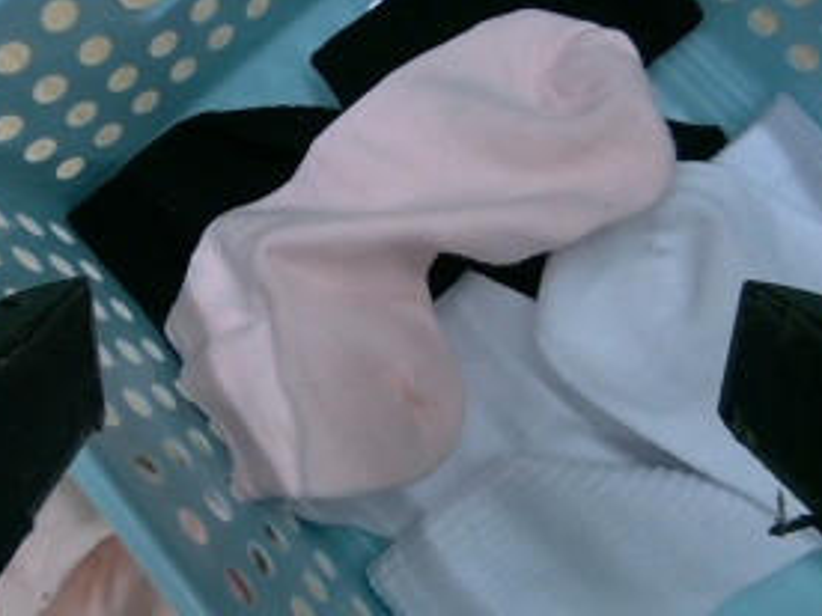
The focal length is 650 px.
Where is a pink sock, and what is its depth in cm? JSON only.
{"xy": [501, 150], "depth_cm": 17.0}
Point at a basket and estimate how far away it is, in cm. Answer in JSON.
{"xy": [31, 78], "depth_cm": 15.6}
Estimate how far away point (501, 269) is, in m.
0.19
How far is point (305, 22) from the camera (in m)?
0.21
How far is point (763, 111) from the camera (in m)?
0.19
